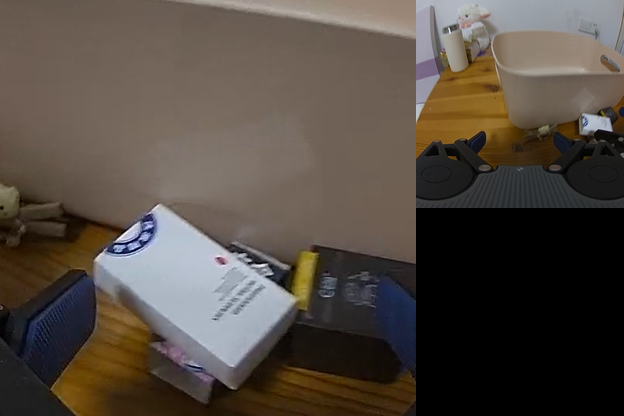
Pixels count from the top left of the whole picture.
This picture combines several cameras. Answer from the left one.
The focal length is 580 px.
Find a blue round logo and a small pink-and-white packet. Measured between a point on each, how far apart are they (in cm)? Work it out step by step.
Blue round logo: pixel (147, 234), depth ≈ 18.4 cm
Small pink-and-white packet: pixel (183, 371), depth ≈ 17.3 cm
Offset in the image plane ≈ 4.4 cm
Depth offset = 18.4 - 17.3 = 1.1 cm
Straight-line distance = √(offset in the image plane² + depth offset²) = √(4.4² + 1.1²) = 4.5 cm
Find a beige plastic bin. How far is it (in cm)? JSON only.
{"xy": [295, 99], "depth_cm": 14.9}
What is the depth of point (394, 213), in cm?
17.5
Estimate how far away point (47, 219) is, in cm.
21.7
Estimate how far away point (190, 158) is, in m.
0.175
